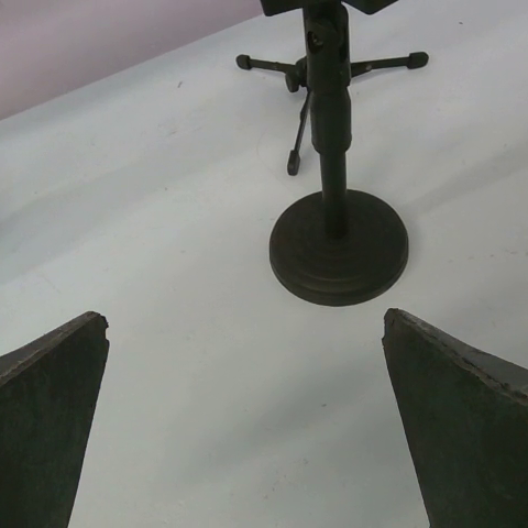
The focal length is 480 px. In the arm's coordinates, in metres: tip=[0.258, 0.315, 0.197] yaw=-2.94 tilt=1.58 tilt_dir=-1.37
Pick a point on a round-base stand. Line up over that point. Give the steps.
Round-base stand: at (337, 272)
Spot straight below the gripper: (299, 481)
Offset right in the image ≈ 0.039 m
Offset up in the image ≈ 0.143 m
Image right, in the arm's axes = (cos(yaw), sin(yaw)) = (cos(-2.94), sin(-2.94)) = (-0.980, -0.200)
Image up, in the arm's axes = (-sin(yaw), cos(yaw)) = (0.200, -0.980)
Move = offset right × image right + offset up × image up = 0.039 × (-0.980, -0.200) + 0.143 × (0.200, -0.980) = (-0.010, -0.148) m
Goal = tip + move = (0.258, 0.315) + (-0.010, -0.148) = (0.248, 0.167) m
Distance to move = √((-0.010)² + (-0.148)²) = 0.148 m
Lined up already (within 0.02 m)? 0.148 ≥ 0.02, so no
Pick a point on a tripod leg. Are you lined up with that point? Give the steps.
Tripod leg: at (292, 160)
Spot straight below the gripper: (299, 481)
Offset right in the image ≈ 0.014 m
Offset up in the image ≈ 0.278 m
Image right, in the arm's axes = (cos(yaw), sin(yaw)) = (cos(-2.94), sin(-2.94)) = (-0.980, -0.200)
Image up, in the arm's axes = (-sin(yaw), cos(yaw)) = (0.200, -0.980)
Move = offset right × image right + offset up × image up = 0.014 × (-0.980, -0.200) + 0.278 × (0.200, -0.980) = (0.042, -0.275) m
Goal = tip + move = (0.258, 0.315) + (0.042, -0.275) = (0.300, 0.040) m
Distance to move = √(0.042² + (-0.275)²) = 0.278 m
Lined up (within 0.02 m)? 0.278 ≥ 0.02, so no
